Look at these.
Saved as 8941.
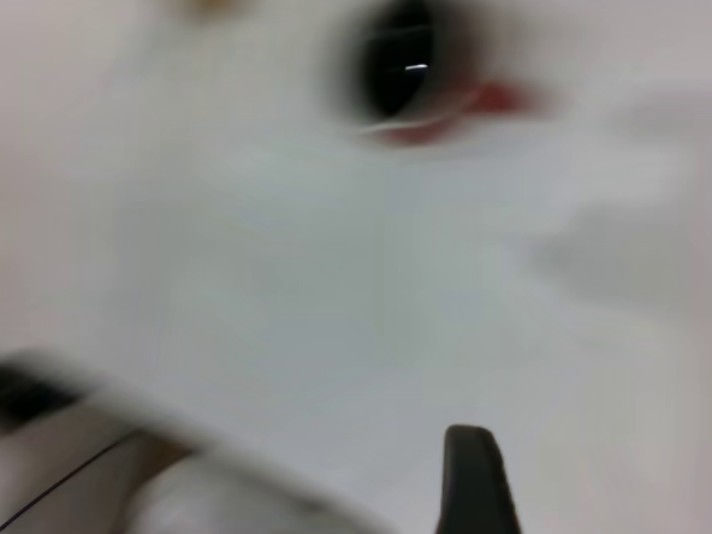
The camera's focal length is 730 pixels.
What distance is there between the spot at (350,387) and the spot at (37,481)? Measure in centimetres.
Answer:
29.8
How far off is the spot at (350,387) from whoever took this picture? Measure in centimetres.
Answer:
52.3
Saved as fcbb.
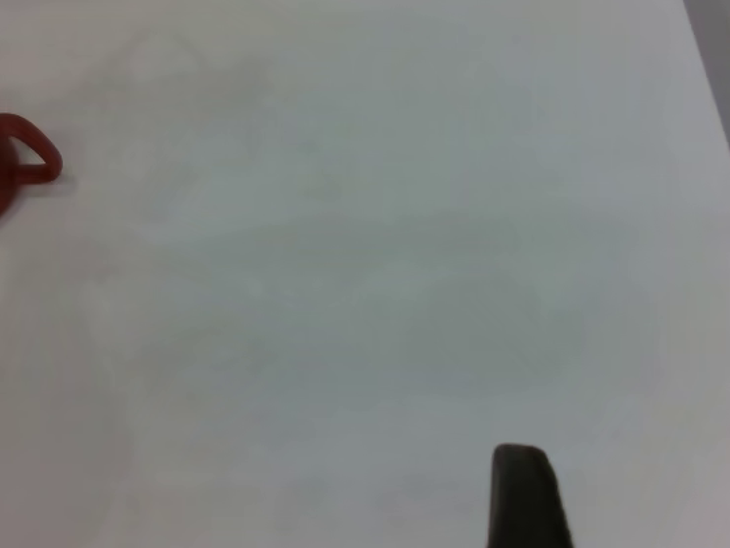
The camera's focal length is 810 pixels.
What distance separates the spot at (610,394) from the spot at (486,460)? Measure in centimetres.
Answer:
7.2
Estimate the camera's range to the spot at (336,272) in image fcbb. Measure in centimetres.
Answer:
44.5
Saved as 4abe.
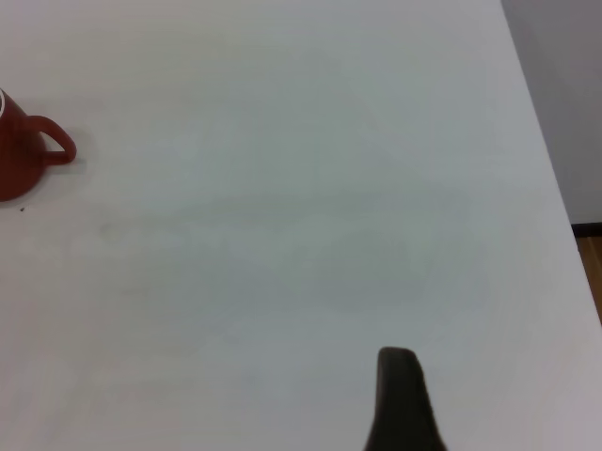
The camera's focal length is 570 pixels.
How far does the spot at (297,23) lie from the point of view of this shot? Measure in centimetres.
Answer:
54.4
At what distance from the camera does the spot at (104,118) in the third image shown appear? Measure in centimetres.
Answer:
49.3
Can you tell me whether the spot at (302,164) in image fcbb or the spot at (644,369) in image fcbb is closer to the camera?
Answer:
spot at (644,369) in image fcbb
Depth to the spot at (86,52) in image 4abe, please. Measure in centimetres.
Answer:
52.8
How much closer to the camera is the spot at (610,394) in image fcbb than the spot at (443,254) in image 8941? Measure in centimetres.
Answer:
8.4
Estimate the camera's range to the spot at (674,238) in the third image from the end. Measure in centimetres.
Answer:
44.3
